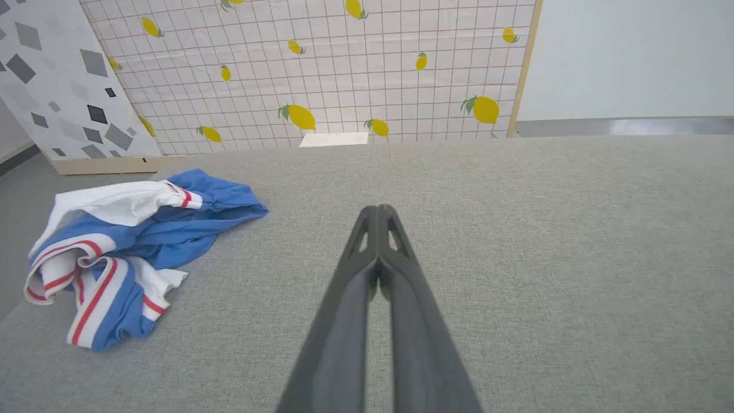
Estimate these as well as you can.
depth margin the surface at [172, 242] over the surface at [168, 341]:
47 millimetres.
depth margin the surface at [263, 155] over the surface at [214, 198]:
163 millimetres.
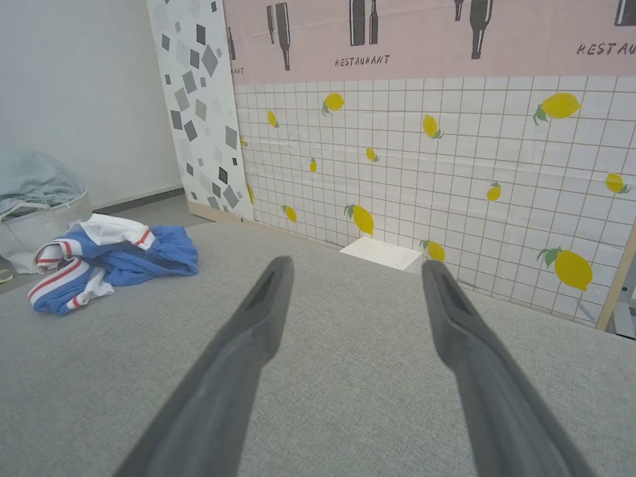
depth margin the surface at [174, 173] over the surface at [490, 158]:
1426 millimetres.
